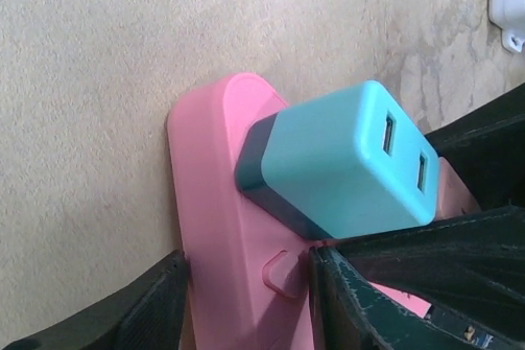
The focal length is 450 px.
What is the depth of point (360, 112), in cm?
10.6
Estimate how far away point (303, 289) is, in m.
0.150
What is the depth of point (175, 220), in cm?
16.0
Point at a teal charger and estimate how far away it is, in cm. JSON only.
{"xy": [337, 170], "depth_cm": 10.9}
